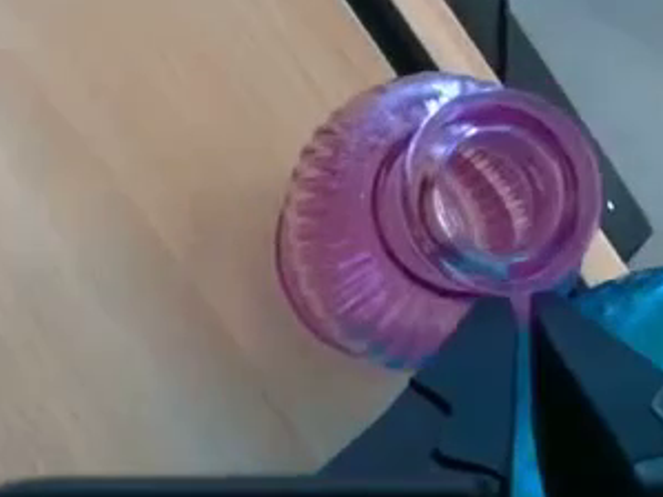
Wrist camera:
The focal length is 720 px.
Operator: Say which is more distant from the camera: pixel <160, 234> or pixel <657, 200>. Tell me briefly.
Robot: Pixel <657, 200> is further.
